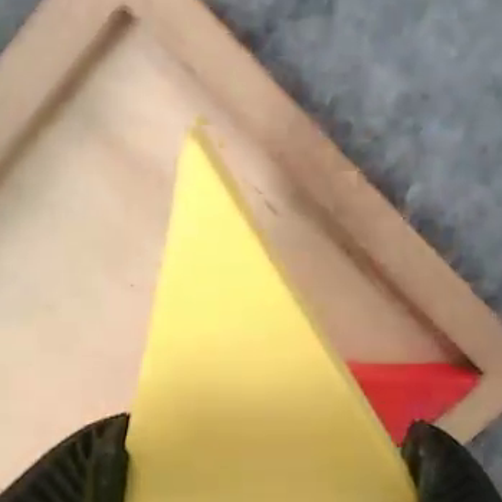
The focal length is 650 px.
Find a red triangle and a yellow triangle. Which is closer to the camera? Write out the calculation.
Red triangle: at (406, 393), depth ≈ 14.0 cm
Yellow triangle: at (265, 461), depth ≈ 11.2 cm
Compare the depths: 11.2 < 14.0
Closer: yellow triangle
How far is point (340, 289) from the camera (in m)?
0.138
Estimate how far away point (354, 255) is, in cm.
13.4
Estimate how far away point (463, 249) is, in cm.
13.9
